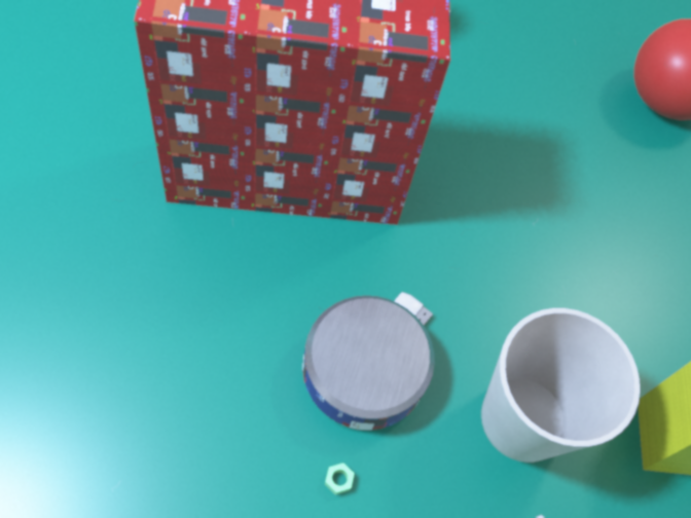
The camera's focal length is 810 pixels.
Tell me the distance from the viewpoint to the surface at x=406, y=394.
51.1 centimetres.
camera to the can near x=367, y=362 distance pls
51.8 centimetres.
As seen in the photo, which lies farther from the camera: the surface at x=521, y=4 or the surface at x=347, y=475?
The surface at x=521, y=4.
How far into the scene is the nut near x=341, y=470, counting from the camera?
51.3 centimetres.
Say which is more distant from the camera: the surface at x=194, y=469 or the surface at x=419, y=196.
The surface at x=419, y=196.
